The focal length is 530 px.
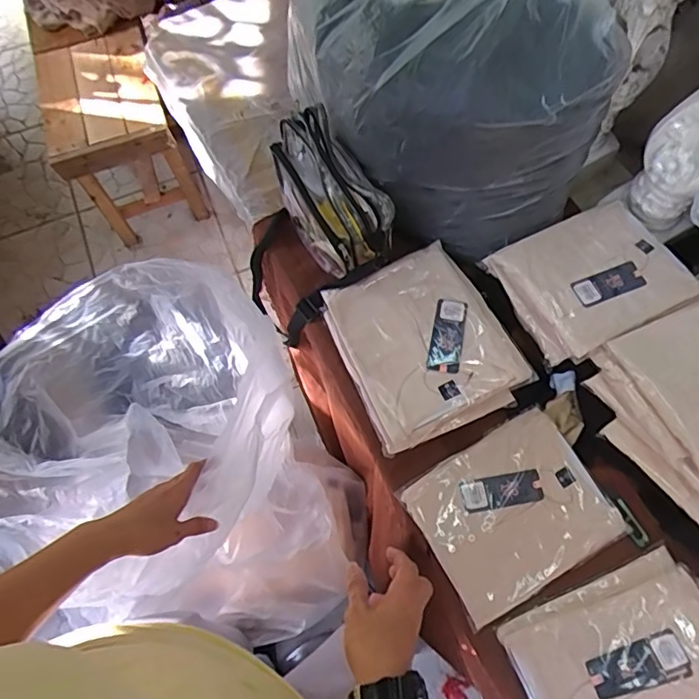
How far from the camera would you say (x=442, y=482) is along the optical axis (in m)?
0.769

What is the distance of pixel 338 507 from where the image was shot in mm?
1093

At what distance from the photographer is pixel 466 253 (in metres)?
0.887

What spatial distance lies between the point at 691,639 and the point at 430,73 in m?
0.799

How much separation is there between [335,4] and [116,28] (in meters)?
0.931

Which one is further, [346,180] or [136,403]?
[136,403]

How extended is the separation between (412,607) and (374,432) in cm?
33.4

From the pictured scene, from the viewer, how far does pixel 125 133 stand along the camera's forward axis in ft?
4.320

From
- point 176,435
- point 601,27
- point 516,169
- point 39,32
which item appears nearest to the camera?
point 601,27

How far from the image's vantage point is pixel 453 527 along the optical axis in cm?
74.6

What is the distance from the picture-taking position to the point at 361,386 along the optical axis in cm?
80.8

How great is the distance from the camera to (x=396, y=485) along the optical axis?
78.2 centimetres

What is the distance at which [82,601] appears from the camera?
0.597 meters

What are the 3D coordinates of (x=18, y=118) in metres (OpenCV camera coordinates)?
(-1.149, -0.803, 1.839)

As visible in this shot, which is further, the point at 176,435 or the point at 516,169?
the point at 176,435

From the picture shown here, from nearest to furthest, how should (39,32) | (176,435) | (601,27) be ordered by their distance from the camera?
(601,27) < (176,435) < (39,32)

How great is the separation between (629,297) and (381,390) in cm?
40.2

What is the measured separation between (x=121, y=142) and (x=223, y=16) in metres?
0.381

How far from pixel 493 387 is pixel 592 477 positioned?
0.689ft

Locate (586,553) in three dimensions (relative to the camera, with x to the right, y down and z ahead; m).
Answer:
(0.337, 0.290, 0.752)

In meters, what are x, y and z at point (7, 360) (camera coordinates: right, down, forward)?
(-0.528, 0.017, 0.818)

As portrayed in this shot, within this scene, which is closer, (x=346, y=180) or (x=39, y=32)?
(x=346, y=180)

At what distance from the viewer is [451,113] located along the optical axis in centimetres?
70.8
